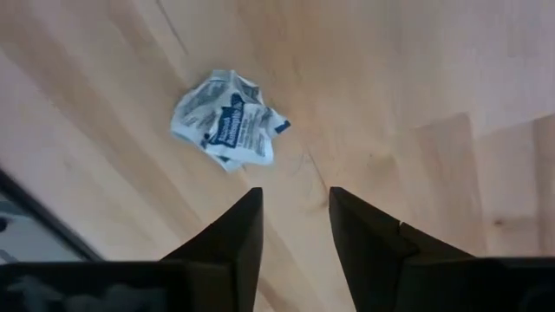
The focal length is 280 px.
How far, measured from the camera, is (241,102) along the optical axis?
142 millimetres

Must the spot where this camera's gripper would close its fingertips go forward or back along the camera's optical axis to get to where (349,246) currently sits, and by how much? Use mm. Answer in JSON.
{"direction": "back", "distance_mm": 24}

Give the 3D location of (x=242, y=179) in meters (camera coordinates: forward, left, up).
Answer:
(0.178, 0.021, -0.015)

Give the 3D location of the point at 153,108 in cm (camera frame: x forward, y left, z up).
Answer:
(15.6, 6.8, 2.6)

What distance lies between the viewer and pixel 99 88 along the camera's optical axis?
0.151 m

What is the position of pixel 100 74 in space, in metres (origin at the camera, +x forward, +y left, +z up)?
(0.147, 0.093, 0.042)

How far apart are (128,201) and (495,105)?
22.9 cm

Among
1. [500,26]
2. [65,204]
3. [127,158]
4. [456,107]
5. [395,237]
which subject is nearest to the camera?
[395,237]

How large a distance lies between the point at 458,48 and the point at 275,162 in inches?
4.36

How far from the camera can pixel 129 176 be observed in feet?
0.591

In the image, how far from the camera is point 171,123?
157 millimetres

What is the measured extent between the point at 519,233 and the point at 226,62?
22.5 cm

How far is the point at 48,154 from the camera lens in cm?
17.4

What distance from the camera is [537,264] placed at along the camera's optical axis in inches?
1.37

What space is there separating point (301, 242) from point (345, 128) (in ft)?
0.307

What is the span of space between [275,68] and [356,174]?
0.081 meters

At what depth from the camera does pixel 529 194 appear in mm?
177

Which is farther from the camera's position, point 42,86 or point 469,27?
point 42,86

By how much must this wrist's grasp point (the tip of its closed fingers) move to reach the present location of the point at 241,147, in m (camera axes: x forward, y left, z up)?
(0.049, 0.030, 0.023)

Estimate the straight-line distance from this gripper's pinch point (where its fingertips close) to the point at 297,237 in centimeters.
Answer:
10.3

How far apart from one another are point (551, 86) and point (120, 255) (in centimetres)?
29.7

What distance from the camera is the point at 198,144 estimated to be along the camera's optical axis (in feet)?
0.520

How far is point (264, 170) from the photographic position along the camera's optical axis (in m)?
0.174

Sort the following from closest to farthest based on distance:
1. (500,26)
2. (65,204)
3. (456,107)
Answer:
(500,26) → (456,107) → (65,204)

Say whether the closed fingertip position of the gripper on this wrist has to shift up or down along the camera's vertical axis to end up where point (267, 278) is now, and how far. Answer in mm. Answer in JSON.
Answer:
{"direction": "down", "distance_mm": 82}

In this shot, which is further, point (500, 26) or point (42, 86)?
point (42, 86)
